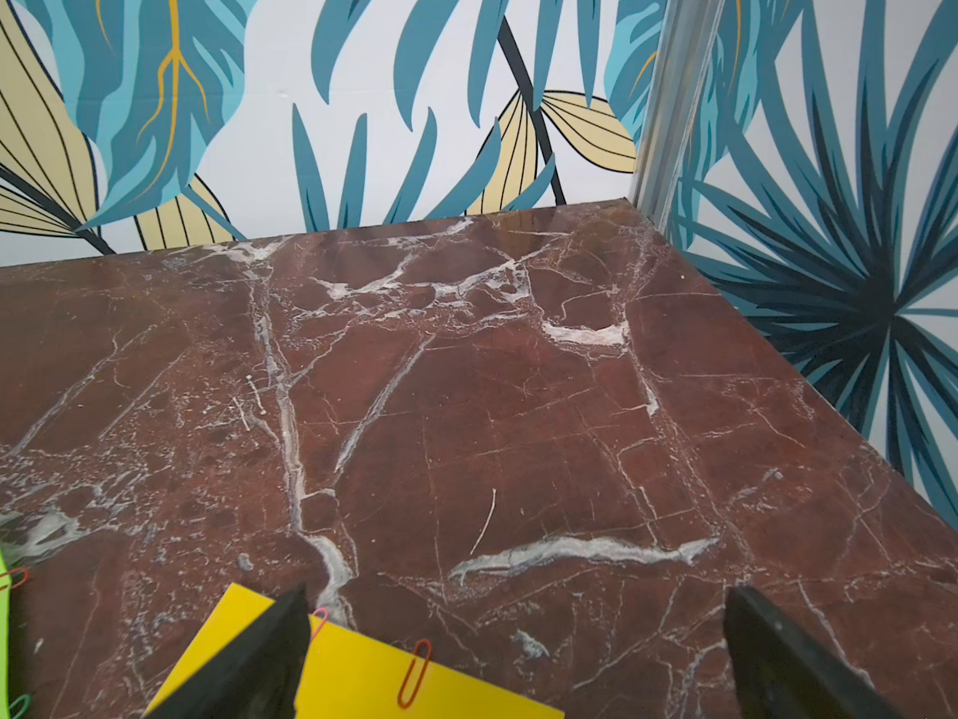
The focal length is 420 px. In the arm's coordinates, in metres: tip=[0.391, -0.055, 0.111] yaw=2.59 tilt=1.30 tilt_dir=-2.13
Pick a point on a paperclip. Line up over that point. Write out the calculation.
Paperclip: pixel (404, 704)
Going straight down, the gripper lands at: (510, 714)
Gap right in the image ≈ -0.041 m
Gap up in the image ≈ 0.003 m
Image right, in the arm's axes = (cos(yaw), sin(yaw)) = (cos(2.59), sin(2.59)) = (-0.852, 0.524)
Image up, in the arm's axes = (-sin(yaw), cos(yaw)) = (-0.524, -0.852)
Move = gap right × image right + gap up × image up = -0.041 × (-0.852, 0.524) + 0.003 × (-0.524, -0.852) = (0.033, -0.024) m
Target = tip + move = (0.391, -0.055) + (0.033, -0.024) = (0.424, -0.079) m
Distance to move = √(0.033² + (-0.024)²) = 0.041 m
Lined up before moving (within 0.02 m)? 0.041 ≥ 0.02, so no
